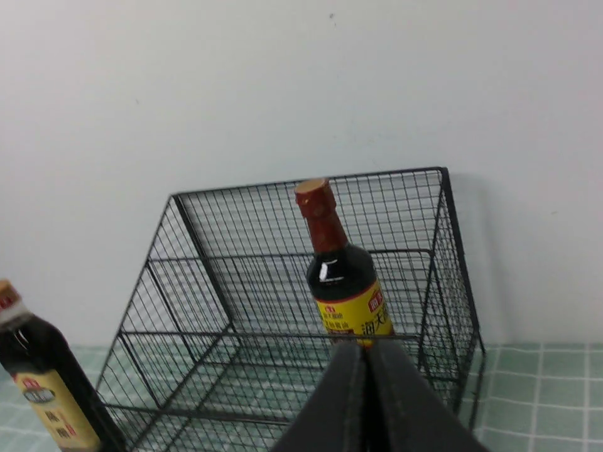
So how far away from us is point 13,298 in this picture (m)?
0.642 m
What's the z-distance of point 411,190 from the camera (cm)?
62.4 cm
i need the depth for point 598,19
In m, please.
0.468 m
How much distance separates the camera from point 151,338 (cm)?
94.6 cm
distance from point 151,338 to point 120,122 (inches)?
15.0 in
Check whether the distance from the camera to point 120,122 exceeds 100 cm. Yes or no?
No
